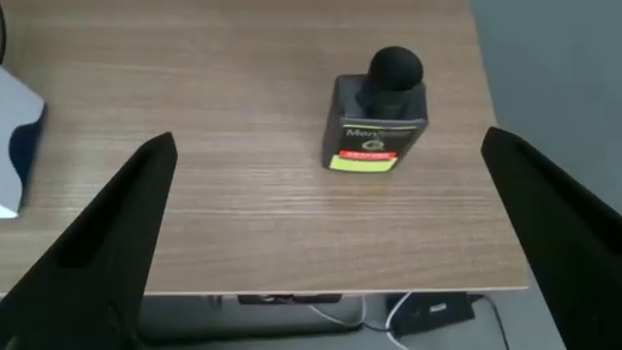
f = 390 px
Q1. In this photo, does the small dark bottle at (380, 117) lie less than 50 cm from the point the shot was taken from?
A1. yes

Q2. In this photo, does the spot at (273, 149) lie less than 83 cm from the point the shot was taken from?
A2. yes

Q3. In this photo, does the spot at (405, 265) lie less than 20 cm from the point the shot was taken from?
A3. no

